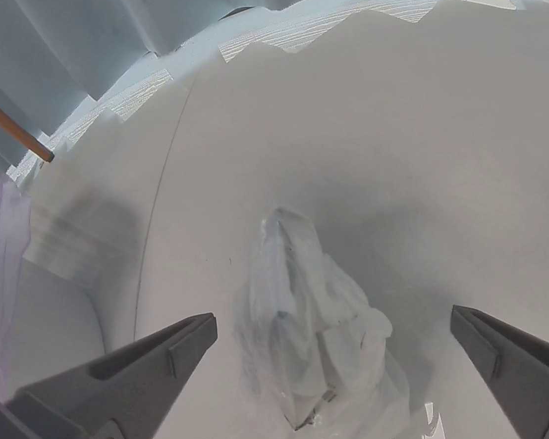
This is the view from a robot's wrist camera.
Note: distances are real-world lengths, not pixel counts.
Query: What distance is there between pixel (206, 396) and pixel (289, 194)?
Result: Best guess: 15.3 centimetres.
Query: I need to know if pixel (420, 149) is closer than 7 centimetres to the camera. (Y/N)
Result: N.
Query: Distance, pixel (228, 130) to pixel (412, 177)?
Result: I'd say 19.1 centimetres.
Query: Work out how far pixel (289, 194) is from the camera's viewpoint.
Result: It's roughly 19.5 centimetres from the lens.
Query: Which is nearest the camera out of pixel (228, 130) and pixel (206, 396)?
Result: Pixel (206, 396), I think.
Query: Distance of pixel (420, 149) relative to pixel (478, 399)?
Result: That's roughly 16.9 centimetres.
